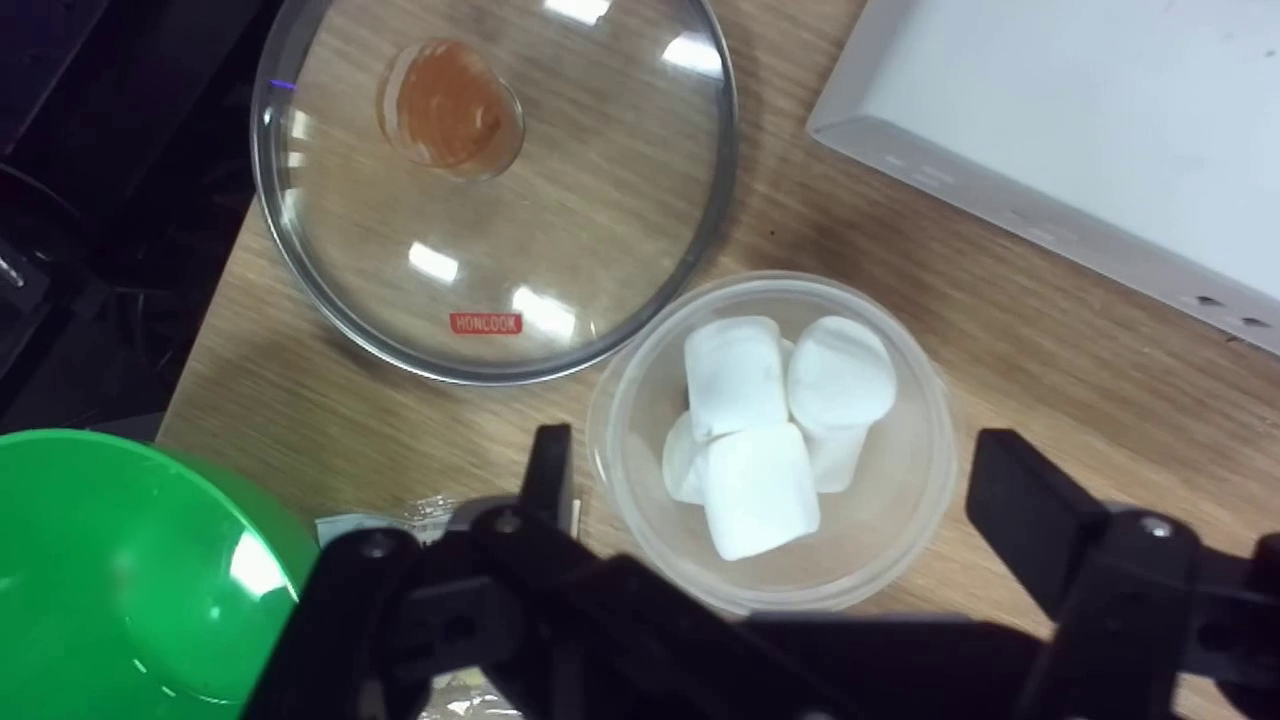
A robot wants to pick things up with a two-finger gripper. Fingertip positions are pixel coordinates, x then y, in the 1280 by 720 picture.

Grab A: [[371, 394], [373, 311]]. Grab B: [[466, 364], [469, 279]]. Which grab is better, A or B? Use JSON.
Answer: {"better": "B", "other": "misses"}

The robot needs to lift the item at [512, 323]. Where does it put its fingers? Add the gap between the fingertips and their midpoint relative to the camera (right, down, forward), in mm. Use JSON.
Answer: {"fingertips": [[498, 282], [498, 362]], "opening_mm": 29, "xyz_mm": [-50, -14, 260]}

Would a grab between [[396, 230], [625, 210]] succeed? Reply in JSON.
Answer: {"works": false, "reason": "slips"}

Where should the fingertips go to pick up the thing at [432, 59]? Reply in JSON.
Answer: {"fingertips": [[423, 206], [522, 45]]}

